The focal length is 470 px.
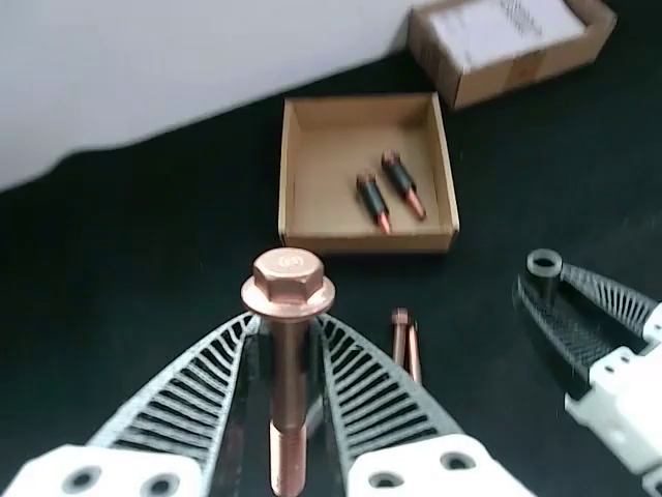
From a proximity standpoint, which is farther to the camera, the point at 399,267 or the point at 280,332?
the point at 399,267

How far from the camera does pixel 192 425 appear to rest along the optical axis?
0.088 metres

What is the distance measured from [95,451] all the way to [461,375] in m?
0.373

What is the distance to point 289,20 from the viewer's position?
517 mm

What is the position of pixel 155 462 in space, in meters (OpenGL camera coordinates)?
(-0.026, -0.035, -0.075)

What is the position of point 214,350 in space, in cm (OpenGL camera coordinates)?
(-2.5, -2.5, -11.0)

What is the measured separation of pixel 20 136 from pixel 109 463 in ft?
1.732

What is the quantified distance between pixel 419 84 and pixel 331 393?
0.556m

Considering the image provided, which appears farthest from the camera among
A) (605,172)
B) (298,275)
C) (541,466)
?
(605,172)

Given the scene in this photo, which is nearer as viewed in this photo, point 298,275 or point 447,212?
point 298,275

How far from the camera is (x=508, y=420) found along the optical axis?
1.258 feet

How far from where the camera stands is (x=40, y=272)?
1.539ft

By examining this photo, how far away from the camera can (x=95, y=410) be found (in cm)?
40.1

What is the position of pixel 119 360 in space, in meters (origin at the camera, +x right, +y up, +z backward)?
(-0.180, -0.105, -0.423)

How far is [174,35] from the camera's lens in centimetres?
47.9

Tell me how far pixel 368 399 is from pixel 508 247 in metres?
0.410

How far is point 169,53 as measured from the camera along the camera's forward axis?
0.491m

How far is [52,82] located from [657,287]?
0.611 m

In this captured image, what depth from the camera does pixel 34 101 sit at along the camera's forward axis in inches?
18.65

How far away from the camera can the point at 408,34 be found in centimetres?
60.6

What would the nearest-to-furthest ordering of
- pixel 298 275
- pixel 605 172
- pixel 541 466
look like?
pixel 298 275 < pixel 541 466 < pixel 605 172

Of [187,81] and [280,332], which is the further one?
[187,81]

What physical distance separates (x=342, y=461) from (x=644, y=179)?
0.548 m
